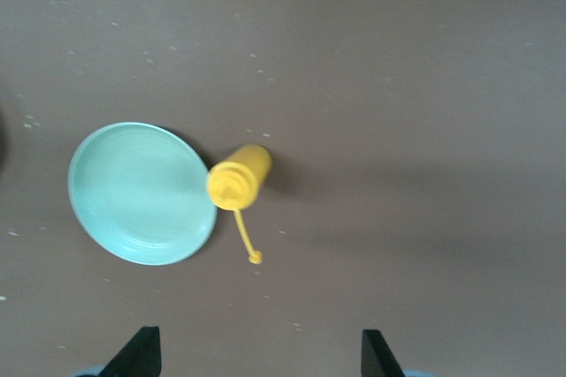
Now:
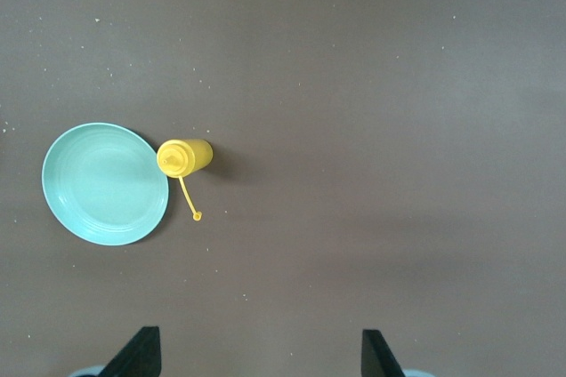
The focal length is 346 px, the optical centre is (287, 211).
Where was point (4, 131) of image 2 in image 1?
[25, 126]
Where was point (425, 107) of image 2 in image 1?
[555, 113]
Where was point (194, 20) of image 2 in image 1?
out of view
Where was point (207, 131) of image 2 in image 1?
[265, 134]
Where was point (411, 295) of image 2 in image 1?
[496, 339]
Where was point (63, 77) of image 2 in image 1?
[92, 63]
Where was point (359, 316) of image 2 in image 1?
[428, 356]
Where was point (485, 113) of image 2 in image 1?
out of view
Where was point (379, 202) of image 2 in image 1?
[473, 230]
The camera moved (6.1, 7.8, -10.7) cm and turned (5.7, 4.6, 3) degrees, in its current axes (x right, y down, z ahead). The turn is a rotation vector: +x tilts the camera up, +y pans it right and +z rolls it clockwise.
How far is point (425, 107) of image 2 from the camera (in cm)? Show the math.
In image 1: (555, 113)
Lens distortion: small
Without the rotation = (555, 113) rotated by (-5.7, -4.6, -3) degrees = (503, 142)
Disparity in x = 503 − 425 = 78 px
Pixels from centre = 503 − 287 = 216 px
Depth = (focal length × move right − pixels from centre × move ahead) ÷ disparity = (346 × 6.1 − 216 × (-10.7)) ÷ 78 = (2110.6 − (-2311.2)) ÷ 78 = 4421.8 ÷ 78 = 56.7 cm
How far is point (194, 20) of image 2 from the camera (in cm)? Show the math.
In image 1: out of view, so can't triangulate
Depth by eye ≈ 51.7 cm
